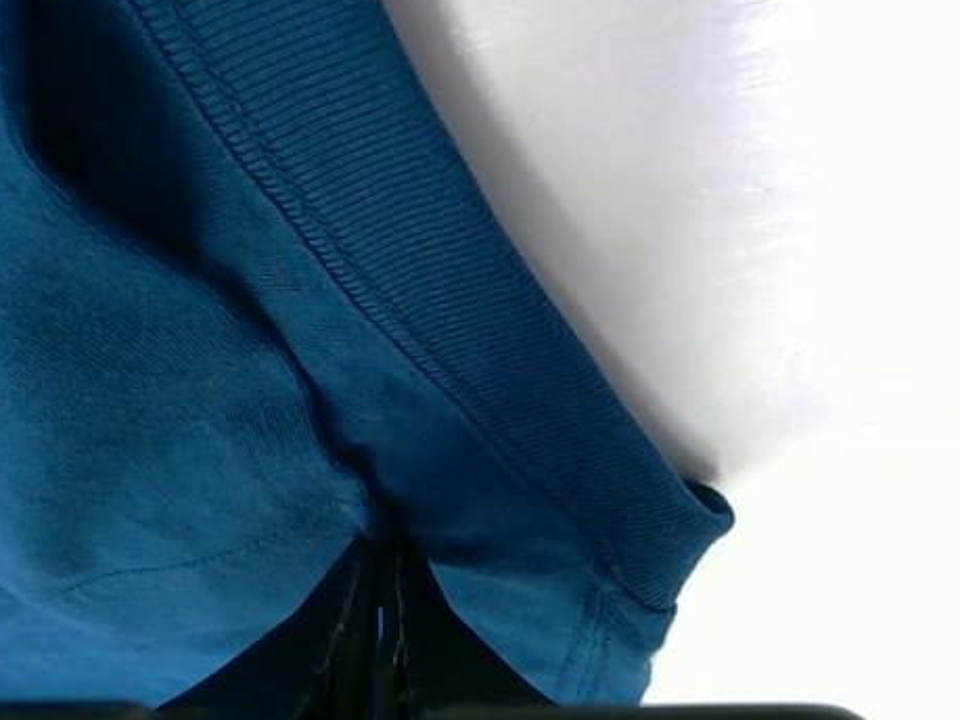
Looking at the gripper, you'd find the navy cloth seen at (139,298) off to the left in this shot.
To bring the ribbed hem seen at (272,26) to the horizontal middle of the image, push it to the right.
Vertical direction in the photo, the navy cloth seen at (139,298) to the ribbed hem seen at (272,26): up.
